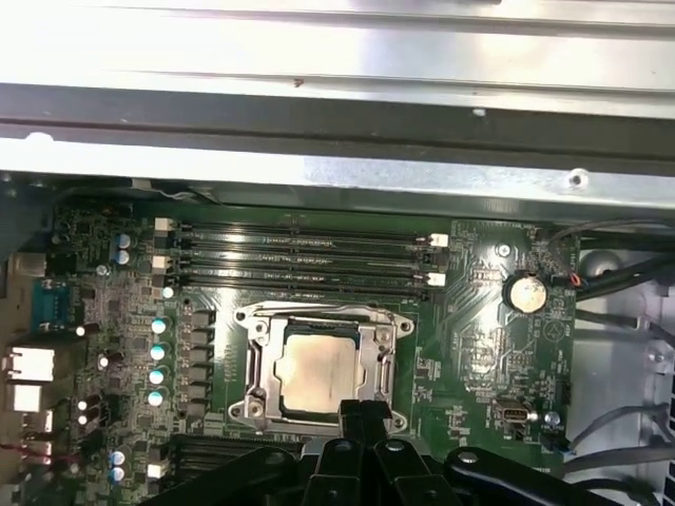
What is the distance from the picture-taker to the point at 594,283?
0.808 feet

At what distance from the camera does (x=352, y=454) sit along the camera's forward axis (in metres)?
0.110

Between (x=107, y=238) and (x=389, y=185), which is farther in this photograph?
(x=107, y=238)

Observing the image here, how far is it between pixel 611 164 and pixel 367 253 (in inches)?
6.16

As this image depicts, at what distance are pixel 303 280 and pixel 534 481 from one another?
16.1 centimetres

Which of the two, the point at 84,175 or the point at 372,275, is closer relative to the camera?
the point at 84,175

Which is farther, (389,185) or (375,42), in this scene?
(375,42)

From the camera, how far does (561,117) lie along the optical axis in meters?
0.087

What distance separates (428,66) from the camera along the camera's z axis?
0.856 ft

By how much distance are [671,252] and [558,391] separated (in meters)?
0.108

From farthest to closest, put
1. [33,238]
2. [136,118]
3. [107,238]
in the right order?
[107,238]
[33,238]
[136,118]

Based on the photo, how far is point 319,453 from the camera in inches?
4.50

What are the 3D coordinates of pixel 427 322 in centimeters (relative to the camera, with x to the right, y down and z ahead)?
(5.3, 3.6, 24.0)

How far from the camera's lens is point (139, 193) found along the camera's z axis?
0.721 feet

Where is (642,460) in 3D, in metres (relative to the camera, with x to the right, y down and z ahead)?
(0.134, 0.088, 0.181)

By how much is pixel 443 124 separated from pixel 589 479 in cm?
26.0

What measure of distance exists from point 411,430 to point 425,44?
23.5 centimetres

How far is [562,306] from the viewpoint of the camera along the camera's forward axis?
9.40 inches

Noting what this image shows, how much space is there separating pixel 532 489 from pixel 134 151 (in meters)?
0.118

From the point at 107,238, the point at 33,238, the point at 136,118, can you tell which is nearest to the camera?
the point at 136,118

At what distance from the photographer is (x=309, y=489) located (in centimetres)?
9.3

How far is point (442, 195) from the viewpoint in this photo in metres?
0.091

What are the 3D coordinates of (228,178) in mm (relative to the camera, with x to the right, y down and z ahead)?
(-23, -17, 90)
